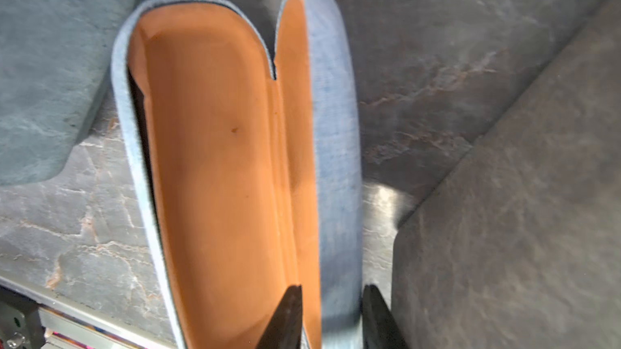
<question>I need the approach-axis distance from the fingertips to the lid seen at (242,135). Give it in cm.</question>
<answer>4.4 cm</answer>
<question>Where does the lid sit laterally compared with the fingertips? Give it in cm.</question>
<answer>left 3.8 cm</answer>
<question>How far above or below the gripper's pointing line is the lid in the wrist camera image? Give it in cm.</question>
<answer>up 4.0 cm</answer>
